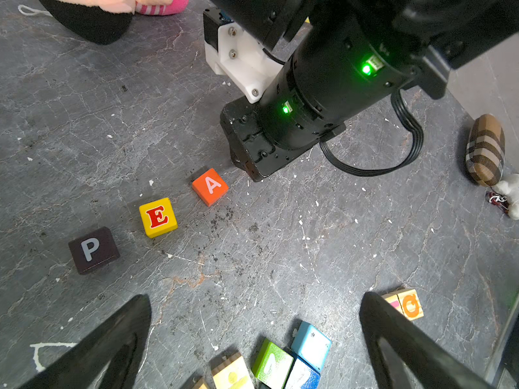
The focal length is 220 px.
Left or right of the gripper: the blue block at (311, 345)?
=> right
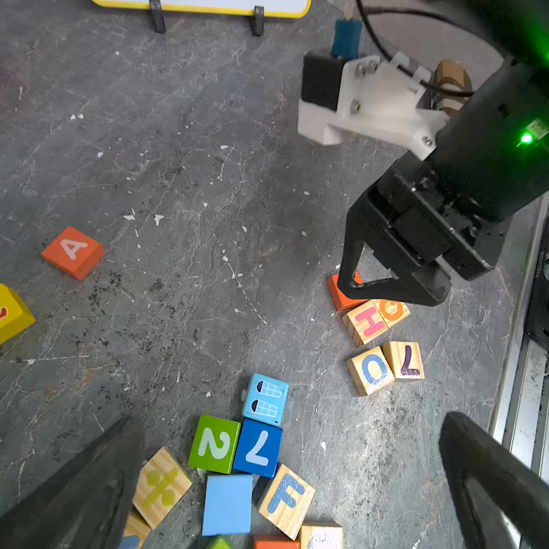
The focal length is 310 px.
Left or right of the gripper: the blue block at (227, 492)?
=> left
